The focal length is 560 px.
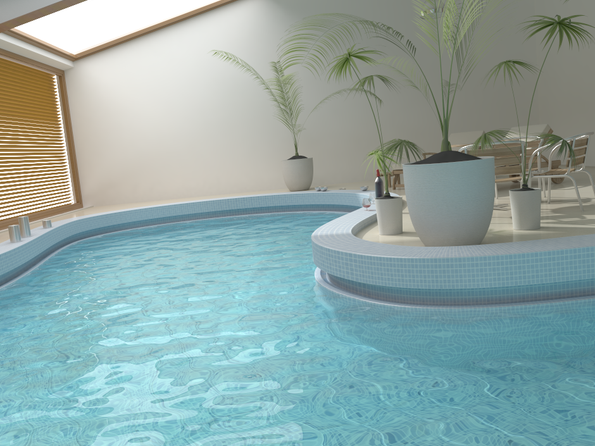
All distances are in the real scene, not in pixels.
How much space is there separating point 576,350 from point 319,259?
209 centimetres

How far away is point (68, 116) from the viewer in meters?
12.1

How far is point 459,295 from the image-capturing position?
11.9 feet

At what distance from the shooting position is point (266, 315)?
12.4ft

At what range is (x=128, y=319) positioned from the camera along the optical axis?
4015mm

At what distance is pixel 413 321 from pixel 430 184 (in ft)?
3.47

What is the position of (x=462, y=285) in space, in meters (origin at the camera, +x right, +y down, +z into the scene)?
(1.03, 0.39, 3.52)

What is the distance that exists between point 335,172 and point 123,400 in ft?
33.3

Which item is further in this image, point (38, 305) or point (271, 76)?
point (271, 76)

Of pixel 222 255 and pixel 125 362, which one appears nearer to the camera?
pixel 125 362

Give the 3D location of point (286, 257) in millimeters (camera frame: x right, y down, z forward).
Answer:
(-115, 358, 5773)

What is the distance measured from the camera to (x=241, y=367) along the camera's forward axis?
2903 millimetres

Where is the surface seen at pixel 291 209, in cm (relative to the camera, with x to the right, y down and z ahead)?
(-11, -25, 1003)

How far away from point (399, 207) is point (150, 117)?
8.63 meters

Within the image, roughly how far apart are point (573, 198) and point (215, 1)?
8.66 m

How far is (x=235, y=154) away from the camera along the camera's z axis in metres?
12.4

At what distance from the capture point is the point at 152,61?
1210 cm

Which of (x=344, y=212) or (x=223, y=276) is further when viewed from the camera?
(x=344, y=212)

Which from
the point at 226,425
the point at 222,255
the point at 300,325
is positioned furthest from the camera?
the point at 222,255

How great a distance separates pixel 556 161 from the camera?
8108mm

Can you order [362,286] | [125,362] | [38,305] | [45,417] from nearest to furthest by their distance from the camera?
[45,417]
[125,362]
[362,286]
[38,305]

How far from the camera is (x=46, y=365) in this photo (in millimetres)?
3205

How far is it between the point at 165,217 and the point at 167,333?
665 cm
